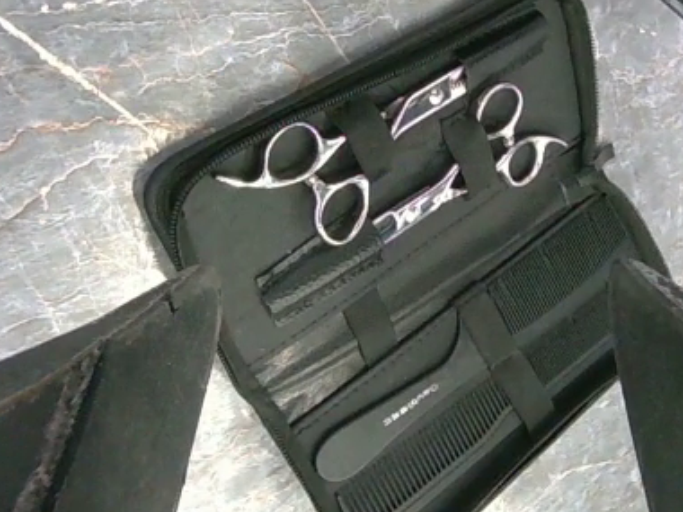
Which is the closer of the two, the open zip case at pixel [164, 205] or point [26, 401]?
Point [26, 401]
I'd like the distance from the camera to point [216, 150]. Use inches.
10.0in
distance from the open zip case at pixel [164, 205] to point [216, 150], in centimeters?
2.6cm
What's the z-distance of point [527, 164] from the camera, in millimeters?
330mm
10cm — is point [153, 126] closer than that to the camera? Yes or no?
No
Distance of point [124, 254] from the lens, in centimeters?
25.9cm
